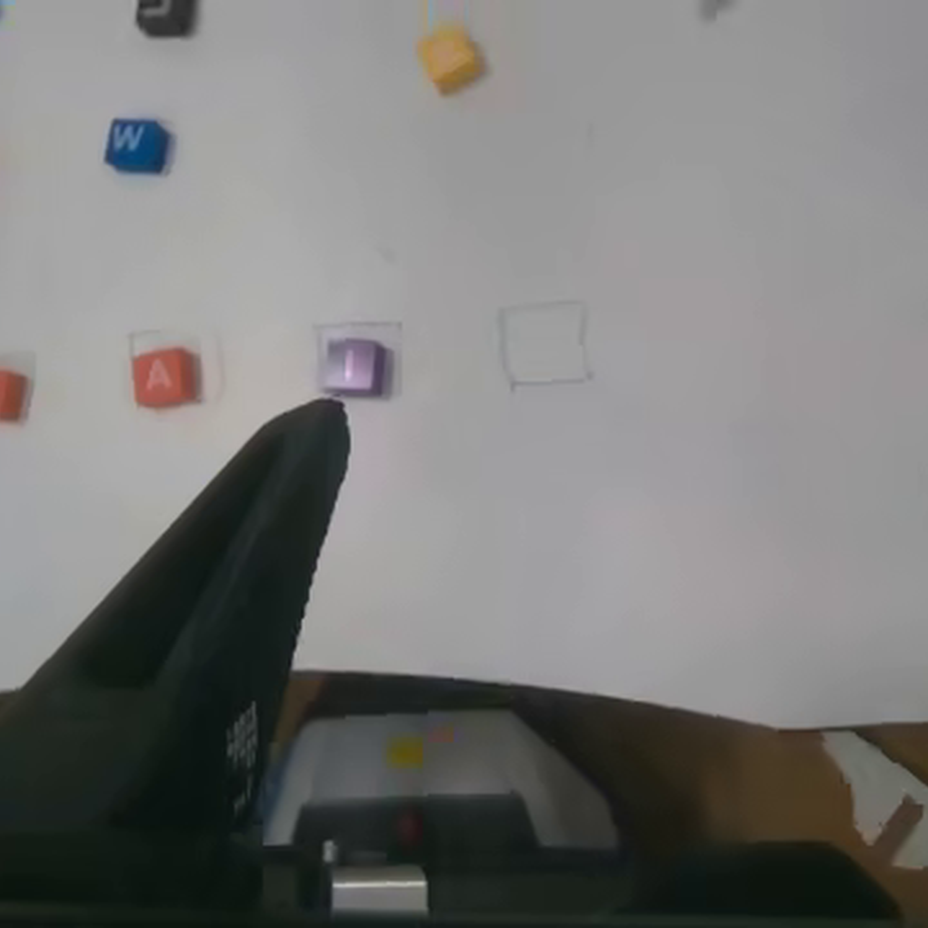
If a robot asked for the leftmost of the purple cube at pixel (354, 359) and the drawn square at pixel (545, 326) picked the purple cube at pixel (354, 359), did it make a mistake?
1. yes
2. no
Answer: 2
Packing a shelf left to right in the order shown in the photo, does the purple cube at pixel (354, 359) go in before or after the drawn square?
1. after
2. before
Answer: 2
